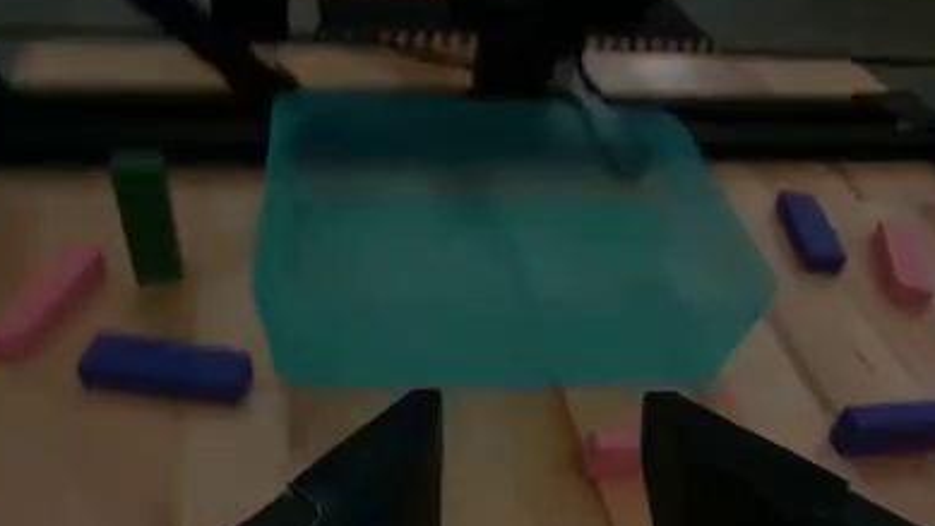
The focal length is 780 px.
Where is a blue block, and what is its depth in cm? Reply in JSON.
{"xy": [143, 366], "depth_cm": 36.6}
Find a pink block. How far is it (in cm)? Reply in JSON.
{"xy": [58, 289], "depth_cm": 40.0}
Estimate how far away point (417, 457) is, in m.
0.08
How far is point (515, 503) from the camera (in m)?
0.35
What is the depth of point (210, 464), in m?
0.35
